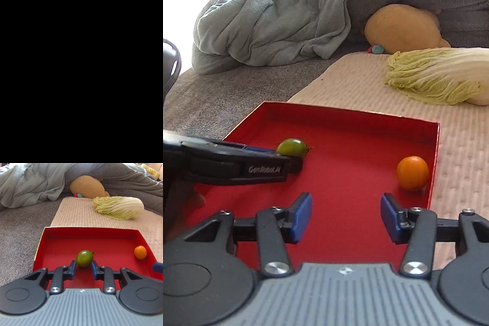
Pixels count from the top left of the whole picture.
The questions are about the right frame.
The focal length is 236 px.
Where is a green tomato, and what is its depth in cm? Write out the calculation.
Pixel: (293, 147)
Opposite edges: (278, 145), (308, 149)
Size in the image = sqrt((308 - 278)**2 + (149 - 145)**2) = 30 px
Physical size ~ 3.5 cm
Depth = focal length * physical size / size in the image = 236 * 3.5 / 30 = 27.5 cm
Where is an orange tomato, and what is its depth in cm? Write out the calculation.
Pixel: (411, 172)
Opposite edges: (409, 156), (417, 191)
Size in the image = sqrt((417 - 409)**2 + (191 - 156)**2) = 36 px
Physical size ~ 3.3 cm
Depth = focal length * physical size / size in the image = 236 * 3.3 / 36 = 21.6 cm
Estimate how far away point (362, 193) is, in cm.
22.4
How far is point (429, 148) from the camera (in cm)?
25.3
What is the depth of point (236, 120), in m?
0.369
